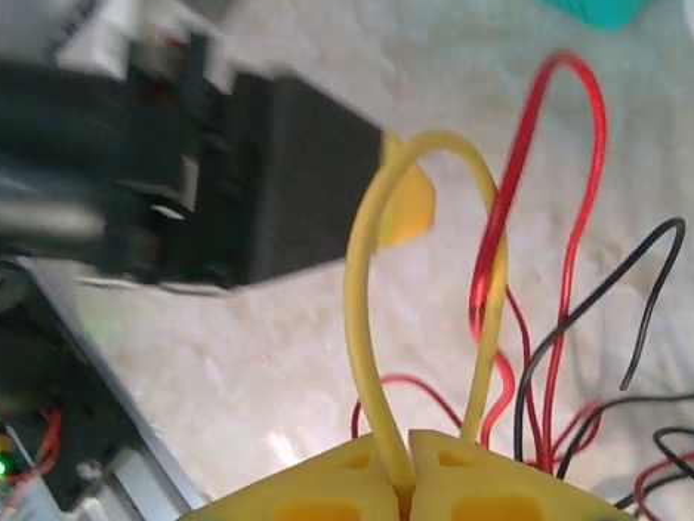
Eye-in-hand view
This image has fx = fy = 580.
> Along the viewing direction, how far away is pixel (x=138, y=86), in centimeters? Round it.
14cm.
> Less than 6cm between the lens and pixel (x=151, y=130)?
No.
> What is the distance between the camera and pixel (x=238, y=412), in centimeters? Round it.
39cm.
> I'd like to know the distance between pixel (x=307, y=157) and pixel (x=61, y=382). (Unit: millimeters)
355mm.
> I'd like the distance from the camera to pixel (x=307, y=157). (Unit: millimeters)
156mm.
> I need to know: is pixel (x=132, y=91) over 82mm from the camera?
Yes.
